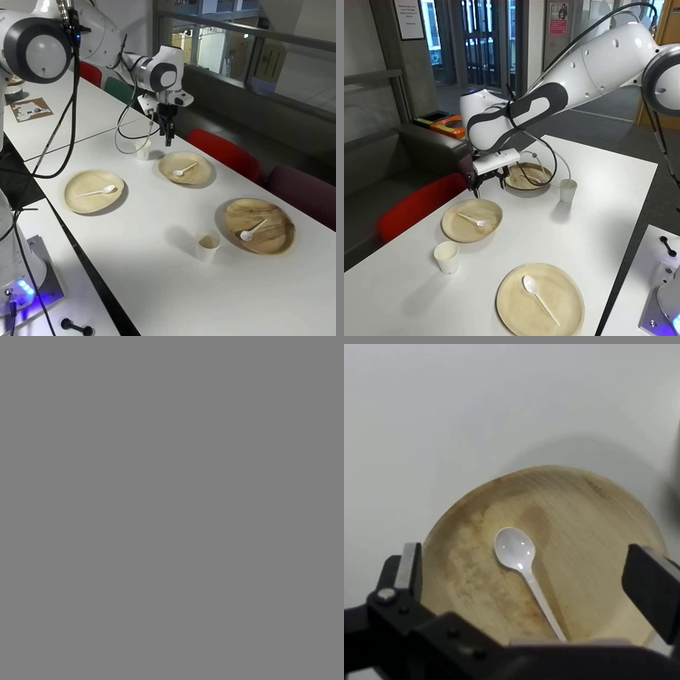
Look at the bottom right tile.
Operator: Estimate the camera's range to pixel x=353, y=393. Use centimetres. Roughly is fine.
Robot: 35
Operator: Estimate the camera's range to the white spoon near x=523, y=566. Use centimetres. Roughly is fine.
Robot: 41
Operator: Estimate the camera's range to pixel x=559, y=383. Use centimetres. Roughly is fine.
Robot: 37
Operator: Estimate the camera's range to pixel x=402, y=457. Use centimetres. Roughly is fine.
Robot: 38
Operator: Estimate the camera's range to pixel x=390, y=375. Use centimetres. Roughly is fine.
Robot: 35
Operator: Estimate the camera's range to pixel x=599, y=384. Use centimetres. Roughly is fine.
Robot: 38
